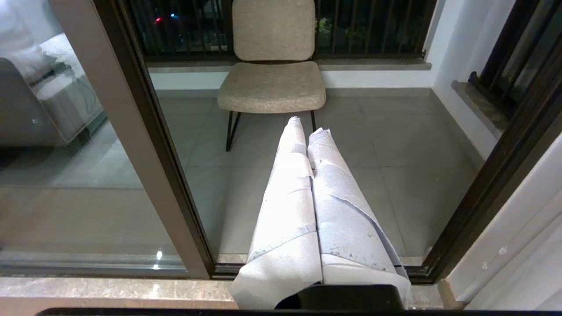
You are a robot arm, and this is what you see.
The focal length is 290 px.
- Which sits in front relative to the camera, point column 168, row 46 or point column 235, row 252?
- point column 235, row 252
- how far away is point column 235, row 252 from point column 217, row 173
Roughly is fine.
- approx. 0.50 m
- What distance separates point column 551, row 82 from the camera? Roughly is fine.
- approx. 0.58 m
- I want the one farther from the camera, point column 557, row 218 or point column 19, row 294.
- point column 19, row 294
